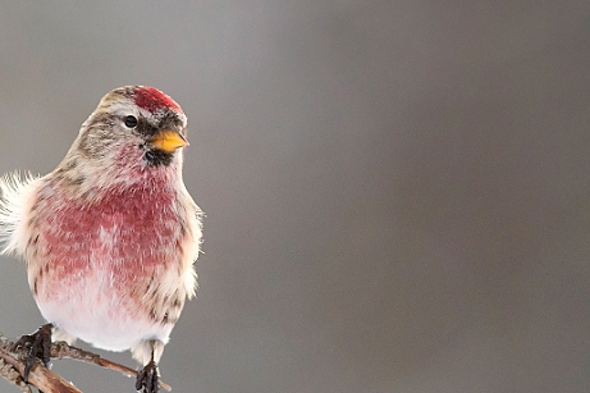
For this image, is the small finch at (x=110, y=232) less than 20 centimeters away from the camera? Write 1 for yes and 0 for no.
Answer: 0
Range to the twig at (x=94, y=360) in cm? Digits only.
Answer: 39.7
Measure how far the twig at (x=94, y=360) and pixel (x=169, y=255) are from each other. (in cm) Digits only.
Answer: 4.4
